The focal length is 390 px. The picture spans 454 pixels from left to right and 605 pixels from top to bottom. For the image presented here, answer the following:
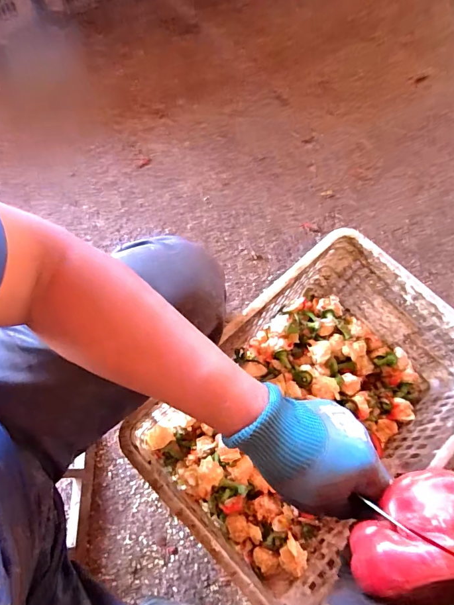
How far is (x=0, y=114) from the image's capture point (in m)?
1.097

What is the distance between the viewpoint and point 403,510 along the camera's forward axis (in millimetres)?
281

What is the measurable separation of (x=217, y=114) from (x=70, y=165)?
0.429m

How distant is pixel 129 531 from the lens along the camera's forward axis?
0.715m

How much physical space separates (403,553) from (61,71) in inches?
55.10

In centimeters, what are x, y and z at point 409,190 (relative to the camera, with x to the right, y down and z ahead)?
(48.1, -29.3, 107.3)

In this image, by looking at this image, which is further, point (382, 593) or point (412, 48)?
point (412, 48)

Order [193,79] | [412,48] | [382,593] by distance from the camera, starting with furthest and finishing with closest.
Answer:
[412,48] → [193,79] → [382,593]

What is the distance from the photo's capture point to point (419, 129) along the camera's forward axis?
1156 millimetres

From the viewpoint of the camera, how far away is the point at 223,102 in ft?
3.721

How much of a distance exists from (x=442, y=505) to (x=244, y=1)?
1.488 m

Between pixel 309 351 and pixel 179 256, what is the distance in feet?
1.388

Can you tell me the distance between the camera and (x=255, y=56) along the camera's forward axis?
1.221m

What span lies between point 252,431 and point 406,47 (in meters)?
1.444

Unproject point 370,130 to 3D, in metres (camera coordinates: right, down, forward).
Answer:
(0.405, -0.484, 1.151)

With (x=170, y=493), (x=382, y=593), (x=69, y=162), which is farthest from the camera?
(x=69, y=162)

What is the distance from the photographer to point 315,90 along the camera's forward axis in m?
1.183

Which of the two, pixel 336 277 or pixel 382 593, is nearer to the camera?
pixel 382 593

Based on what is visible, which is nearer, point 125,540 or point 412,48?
point 125,540

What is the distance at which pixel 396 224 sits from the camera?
1030 mm

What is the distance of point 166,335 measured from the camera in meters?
0.318

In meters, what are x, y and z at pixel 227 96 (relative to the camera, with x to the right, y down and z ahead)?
(-0.003, -0.586, 1.147)

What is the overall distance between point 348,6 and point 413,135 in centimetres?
51.7
